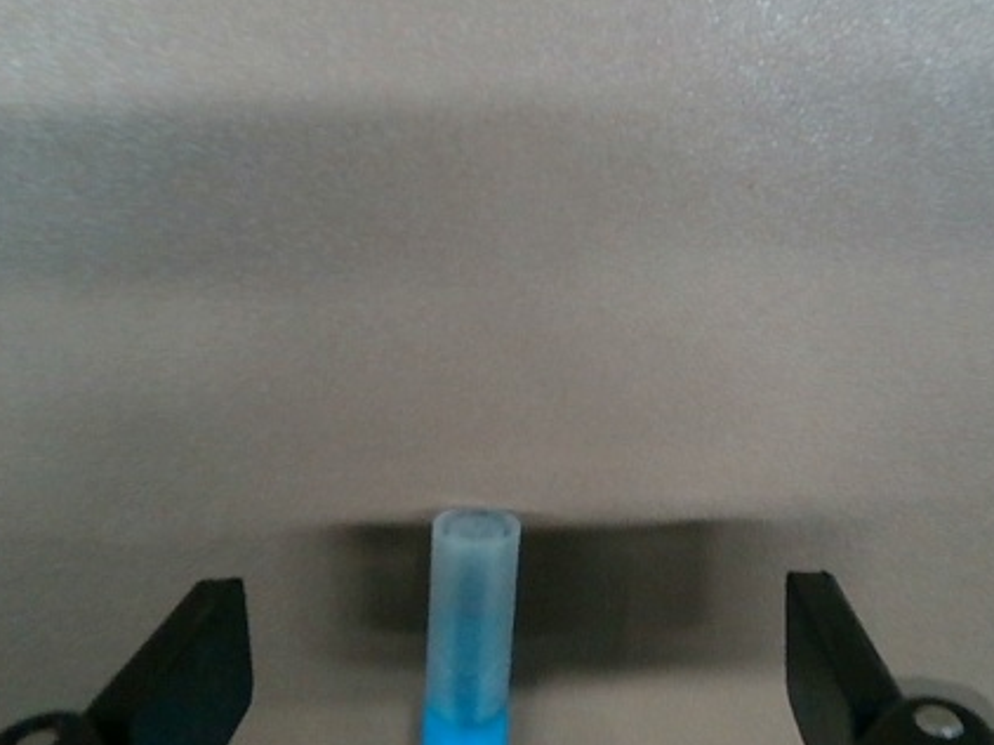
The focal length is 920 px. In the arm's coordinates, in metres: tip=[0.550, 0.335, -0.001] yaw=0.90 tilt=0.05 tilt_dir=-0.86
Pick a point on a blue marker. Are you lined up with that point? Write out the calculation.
Blue marker: at (474, 543)
Going straight down, the gripper lands at: (517, 590)
Gap right in the image ~ -0.007 m
Gap up in the image ~ 0.011 m
Image right, in the arm's axes = (cos(yaw), sin(yaw)) = (cos(0.90), sin(0.90)) = (0.622, 0.783)
Image up, in the arm's axes = (-sin(yaw), cos(yaw)) = (-0.783, 0.622)
Move = gap right * image right + gap up * image up = -0.007 * (0.622, 0.783) + 0.011 * (-0.783, 0.622) = (-0.013, 0.001) m
New position = tip + move = (0.550, 0.335) + (-0.013, 0.001) = (0.537, 0.336) m
Length of the move = sqrt((-0.013)**2 + 0.001**2) = 0.013 m
Lined up (within 0.02 m)? 0.013 < 0.02, so yes
